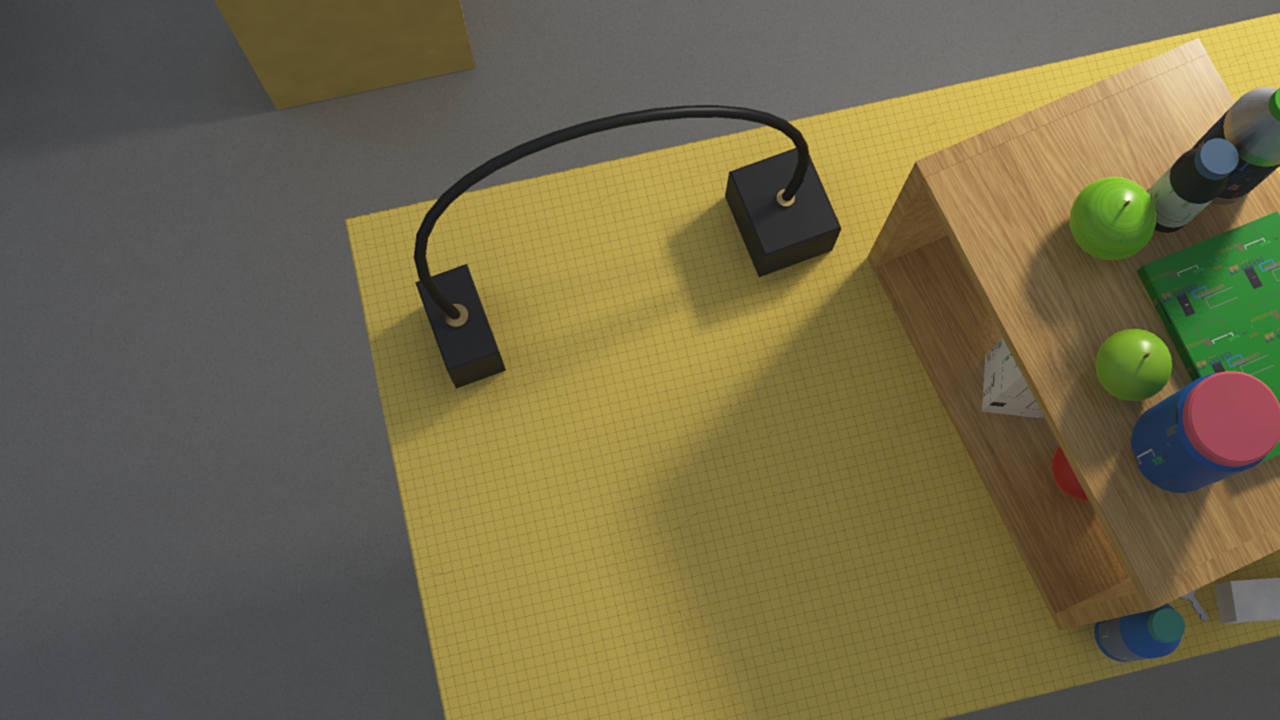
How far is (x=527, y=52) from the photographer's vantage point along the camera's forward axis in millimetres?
2384

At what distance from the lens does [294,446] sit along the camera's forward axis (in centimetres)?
222.9

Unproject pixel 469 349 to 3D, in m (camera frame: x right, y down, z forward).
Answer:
(-0.168, -0.010, 1.461)

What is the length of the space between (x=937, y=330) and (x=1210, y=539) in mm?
394

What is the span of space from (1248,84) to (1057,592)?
60.5 cm

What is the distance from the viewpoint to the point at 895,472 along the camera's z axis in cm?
151.6

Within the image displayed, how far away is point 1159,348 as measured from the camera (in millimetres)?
1209

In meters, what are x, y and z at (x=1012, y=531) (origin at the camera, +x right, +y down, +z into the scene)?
(0.373, 0.172, 1.489)

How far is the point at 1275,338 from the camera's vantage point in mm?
1248

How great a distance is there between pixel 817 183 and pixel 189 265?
1.177 metres

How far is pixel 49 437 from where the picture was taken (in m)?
2.230

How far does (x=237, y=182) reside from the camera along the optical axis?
232.8 centimetres

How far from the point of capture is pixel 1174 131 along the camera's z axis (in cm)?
131.0

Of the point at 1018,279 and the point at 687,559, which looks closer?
the point at 1018,279

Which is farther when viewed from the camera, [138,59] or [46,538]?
[138,59]

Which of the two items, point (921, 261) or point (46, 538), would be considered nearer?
point (921, 261)

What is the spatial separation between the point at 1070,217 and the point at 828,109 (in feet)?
3.741
